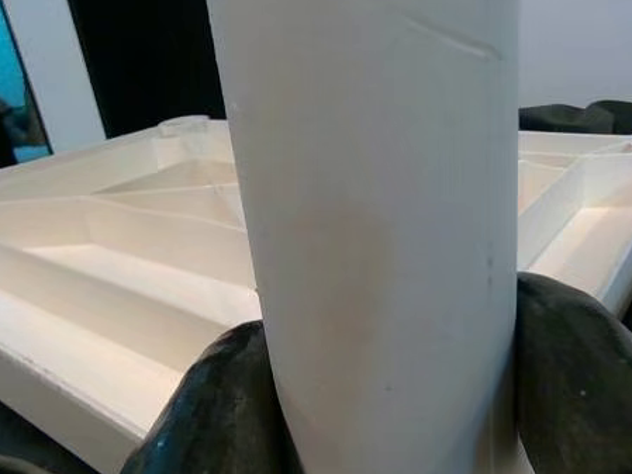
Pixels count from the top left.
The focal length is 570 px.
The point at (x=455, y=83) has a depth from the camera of 62 mm.
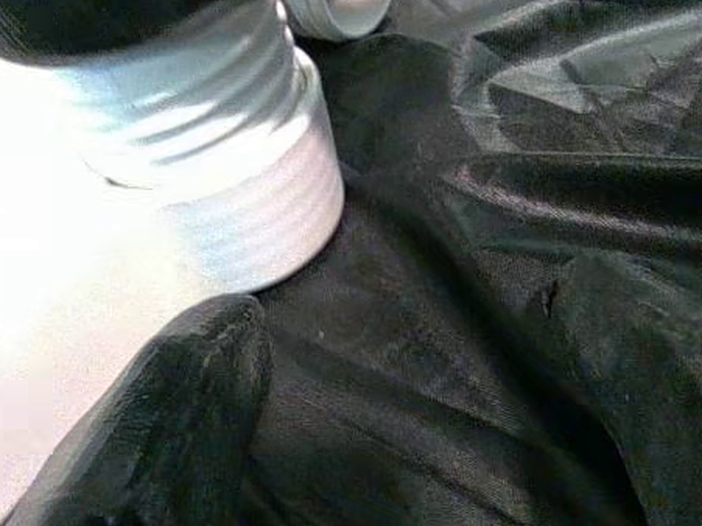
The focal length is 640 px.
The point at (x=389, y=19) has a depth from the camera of 214 mm.
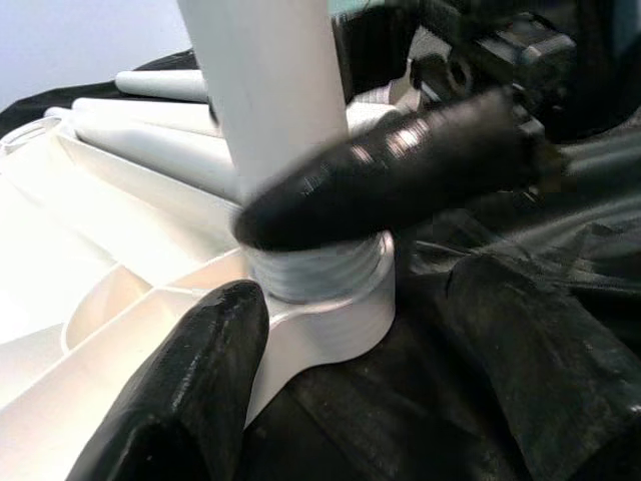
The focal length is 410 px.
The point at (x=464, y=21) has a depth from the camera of 104 mm.
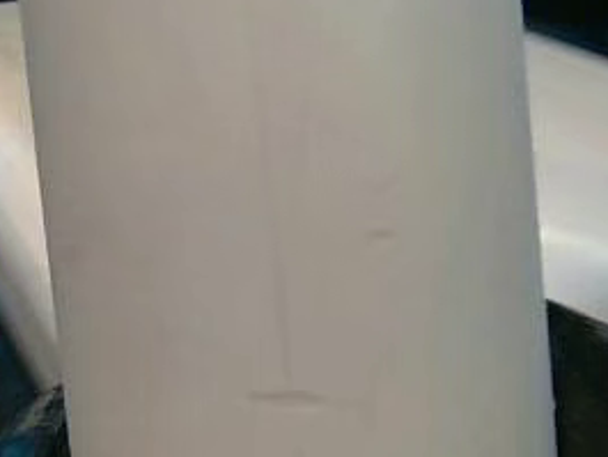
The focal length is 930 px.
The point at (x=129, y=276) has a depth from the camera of 62 mm.
